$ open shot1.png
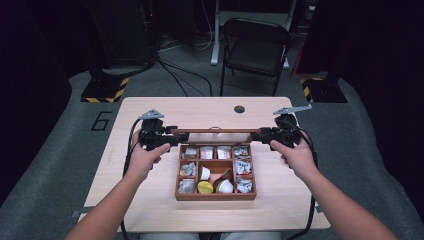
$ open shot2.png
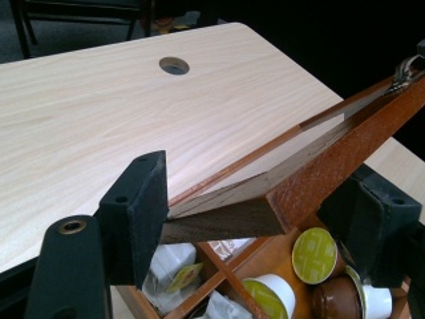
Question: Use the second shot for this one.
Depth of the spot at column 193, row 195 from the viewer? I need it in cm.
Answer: About 26.5cm.

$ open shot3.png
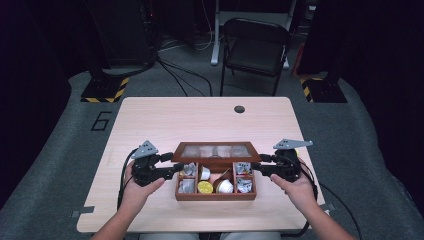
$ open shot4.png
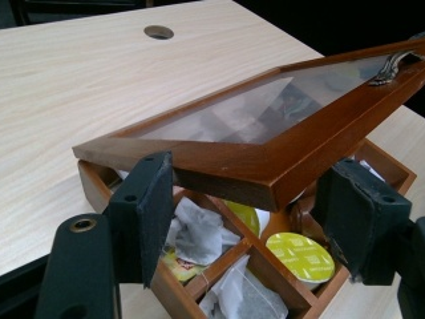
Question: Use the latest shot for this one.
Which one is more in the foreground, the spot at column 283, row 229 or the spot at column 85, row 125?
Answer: The spot at column 283, row 229.

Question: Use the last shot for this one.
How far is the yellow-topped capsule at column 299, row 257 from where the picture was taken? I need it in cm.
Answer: About 21.8cm.

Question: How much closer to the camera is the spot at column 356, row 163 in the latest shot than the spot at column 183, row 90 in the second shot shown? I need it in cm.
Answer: 34.7cm.

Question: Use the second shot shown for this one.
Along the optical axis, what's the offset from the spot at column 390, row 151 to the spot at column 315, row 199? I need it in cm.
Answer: About -40.6cm.

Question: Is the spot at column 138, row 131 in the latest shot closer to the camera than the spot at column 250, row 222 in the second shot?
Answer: Nope.

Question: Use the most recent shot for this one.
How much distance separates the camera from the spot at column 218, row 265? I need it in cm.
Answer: About 18.9cm.

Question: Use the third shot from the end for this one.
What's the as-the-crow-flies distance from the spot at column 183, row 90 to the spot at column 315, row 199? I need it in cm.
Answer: About 39.6cm.

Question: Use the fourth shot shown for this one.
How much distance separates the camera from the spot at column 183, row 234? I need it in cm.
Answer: About 20.6cm.

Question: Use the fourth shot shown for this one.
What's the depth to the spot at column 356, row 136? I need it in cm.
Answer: About 9.8cm.

